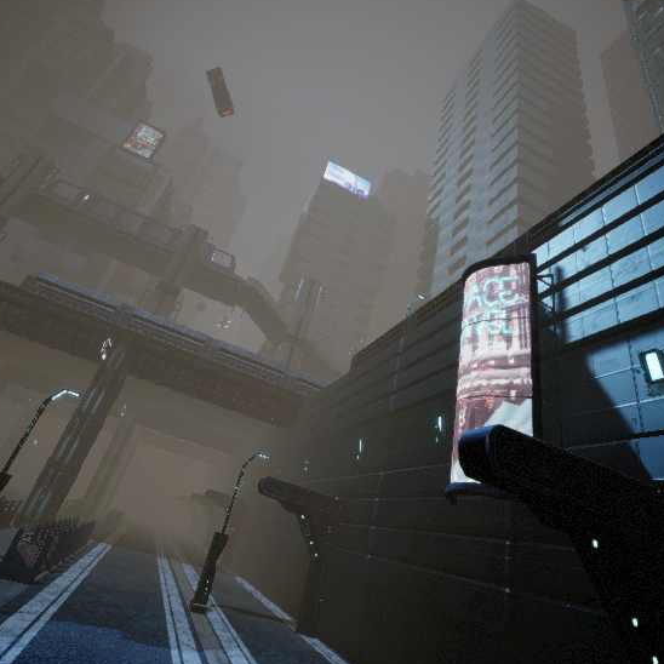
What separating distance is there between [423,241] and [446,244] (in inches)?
291

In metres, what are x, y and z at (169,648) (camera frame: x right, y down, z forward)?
(-3.84, 7.44, 8.73)

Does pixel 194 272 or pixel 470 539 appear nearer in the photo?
pixel 470 539

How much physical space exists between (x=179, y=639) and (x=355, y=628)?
5824mm

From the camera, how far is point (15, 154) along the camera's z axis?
2481 inches

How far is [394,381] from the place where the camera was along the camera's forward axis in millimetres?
16514

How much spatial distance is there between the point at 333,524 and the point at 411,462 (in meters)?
4.97

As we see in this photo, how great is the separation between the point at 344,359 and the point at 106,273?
36021 millimetres

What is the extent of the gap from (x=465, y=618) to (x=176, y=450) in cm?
5404

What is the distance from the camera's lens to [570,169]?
1834 inches

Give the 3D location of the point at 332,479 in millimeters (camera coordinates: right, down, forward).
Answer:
(-18, 7021, 18347)

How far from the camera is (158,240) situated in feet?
138

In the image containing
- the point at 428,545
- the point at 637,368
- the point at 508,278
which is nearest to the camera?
the point at 637,368

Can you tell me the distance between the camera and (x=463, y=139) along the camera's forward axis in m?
58.5

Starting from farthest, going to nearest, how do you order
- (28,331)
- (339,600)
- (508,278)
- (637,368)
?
(28,331) → (339,600) → (508,278) → (637,368)

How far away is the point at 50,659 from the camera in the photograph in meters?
6.50

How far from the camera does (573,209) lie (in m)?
11.6

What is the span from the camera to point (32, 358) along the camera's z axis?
3553 centimetres

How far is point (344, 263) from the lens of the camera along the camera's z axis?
2710 inches

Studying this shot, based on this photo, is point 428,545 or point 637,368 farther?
point 428,545

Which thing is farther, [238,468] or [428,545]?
[238,468]

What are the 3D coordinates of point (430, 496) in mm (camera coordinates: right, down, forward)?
(2966, 4996, 11868)

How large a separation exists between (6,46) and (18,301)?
78.6m
